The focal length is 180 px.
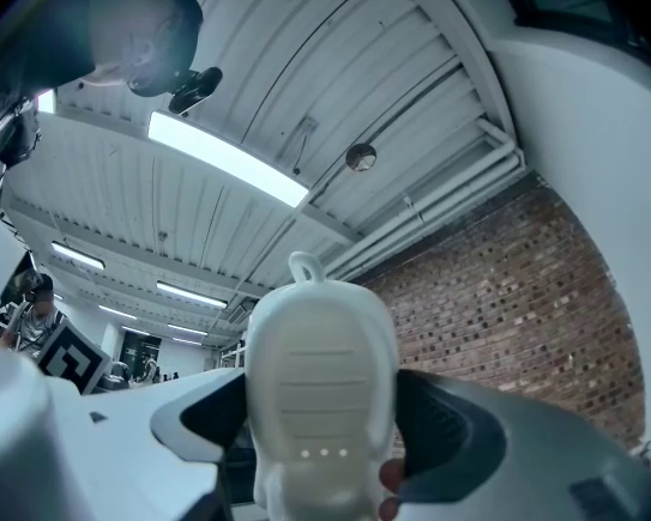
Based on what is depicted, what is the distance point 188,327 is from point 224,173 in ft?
14.19

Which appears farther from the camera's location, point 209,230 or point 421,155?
point 209,230

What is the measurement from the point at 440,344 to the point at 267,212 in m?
1.98

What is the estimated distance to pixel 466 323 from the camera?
1.11 metres

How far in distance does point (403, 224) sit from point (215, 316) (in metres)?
4.17

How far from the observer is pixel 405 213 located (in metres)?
1.44

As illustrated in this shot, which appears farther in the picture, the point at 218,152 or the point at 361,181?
the point at 361,181

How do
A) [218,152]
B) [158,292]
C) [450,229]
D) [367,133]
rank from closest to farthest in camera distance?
[218,152] → [367,133] → [450,229] → [158,292]

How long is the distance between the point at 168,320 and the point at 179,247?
2999 millimetres

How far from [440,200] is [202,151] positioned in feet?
5.74

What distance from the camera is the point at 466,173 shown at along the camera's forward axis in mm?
1089

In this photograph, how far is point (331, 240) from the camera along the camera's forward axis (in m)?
2.21

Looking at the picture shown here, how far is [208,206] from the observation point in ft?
5.43

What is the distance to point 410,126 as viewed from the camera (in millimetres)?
1188

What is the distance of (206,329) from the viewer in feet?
12.61

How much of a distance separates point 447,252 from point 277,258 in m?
2.00

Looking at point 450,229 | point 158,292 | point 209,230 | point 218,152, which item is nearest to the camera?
point 218,152

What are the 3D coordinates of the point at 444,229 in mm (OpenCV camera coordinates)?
(1118, -315, 1547)

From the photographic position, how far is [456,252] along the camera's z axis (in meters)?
1.38

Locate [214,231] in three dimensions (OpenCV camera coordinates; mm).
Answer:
(-1305, -363, 1929)

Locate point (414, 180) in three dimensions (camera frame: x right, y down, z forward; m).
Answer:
(0.829, -0.769, 1.566)

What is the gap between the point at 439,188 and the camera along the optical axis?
124.7cm
